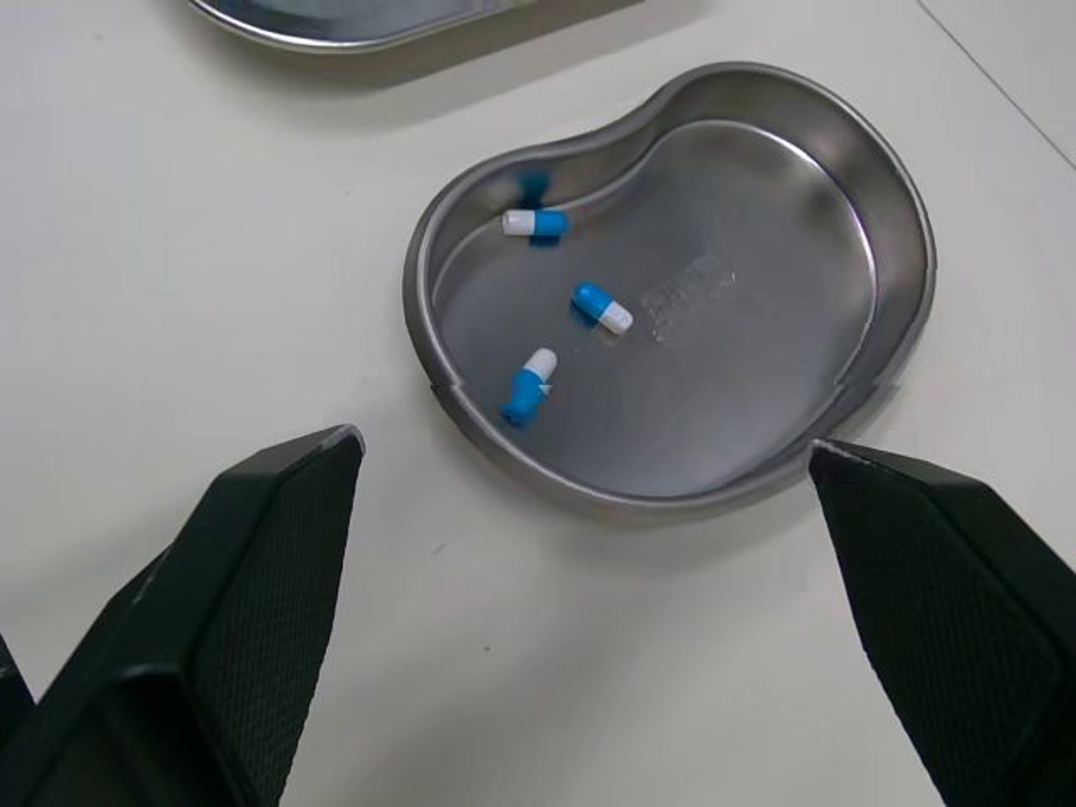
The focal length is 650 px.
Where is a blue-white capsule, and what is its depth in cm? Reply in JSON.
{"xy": [522, 222], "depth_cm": 19.3}
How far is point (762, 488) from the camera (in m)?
0.169
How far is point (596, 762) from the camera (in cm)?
15.1
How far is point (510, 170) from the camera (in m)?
0.184
